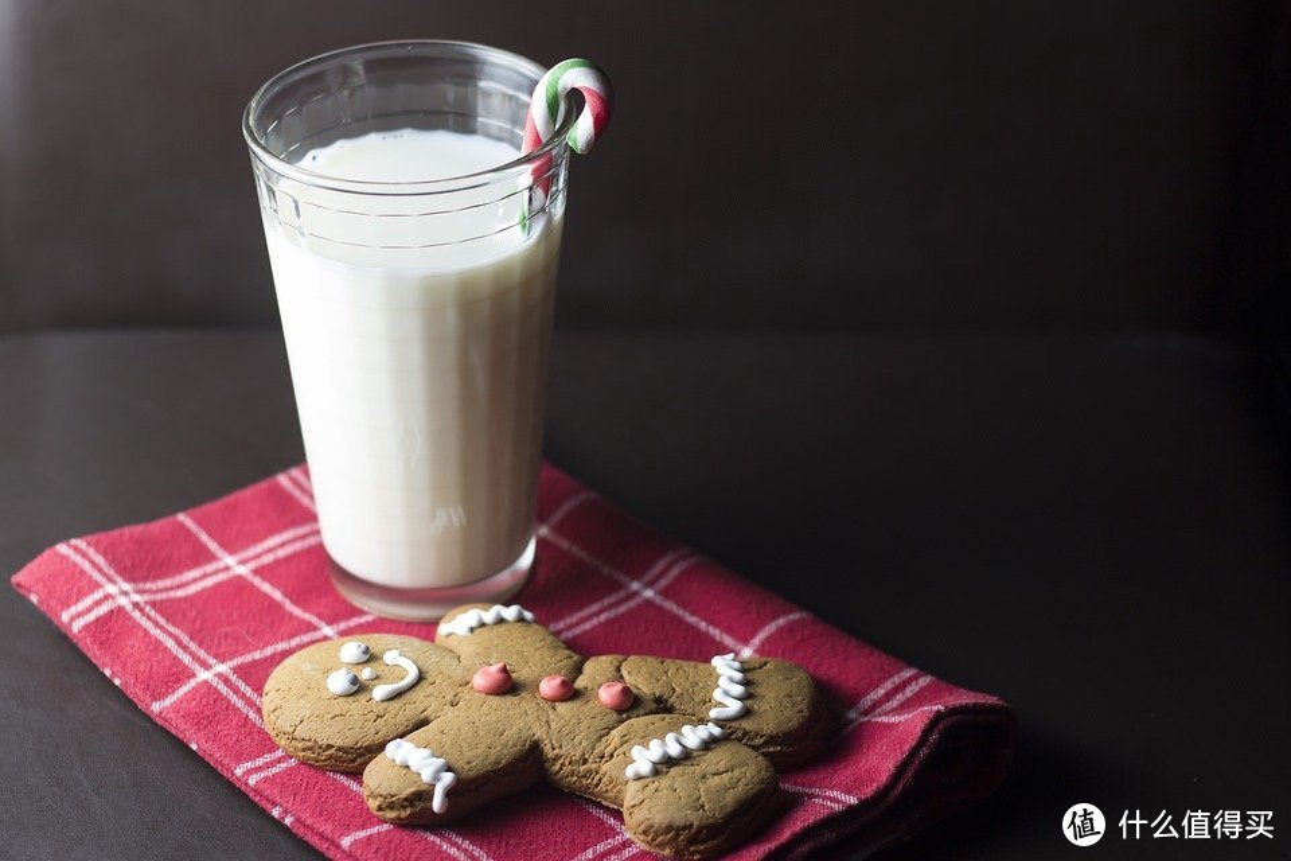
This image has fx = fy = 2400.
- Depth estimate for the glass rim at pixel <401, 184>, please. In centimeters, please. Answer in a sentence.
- That's 59.9 cm.
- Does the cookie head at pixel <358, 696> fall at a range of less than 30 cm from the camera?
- no
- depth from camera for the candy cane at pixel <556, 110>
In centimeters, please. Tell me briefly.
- About 62.2 cm.
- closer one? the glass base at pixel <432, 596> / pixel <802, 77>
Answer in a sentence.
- The glass base at pixel <432, 596> is nearer the lens.
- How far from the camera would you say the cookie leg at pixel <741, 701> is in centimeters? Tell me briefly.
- 61.4 cm.
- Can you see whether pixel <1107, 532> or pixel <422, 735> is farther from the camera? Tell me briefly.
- Looks like pixel <1107, 532>.
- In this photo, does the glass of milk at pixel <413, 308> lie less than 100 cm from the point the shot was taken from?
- yes
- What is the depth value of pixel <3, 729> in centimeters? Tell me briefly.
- Around 62.9 cm.
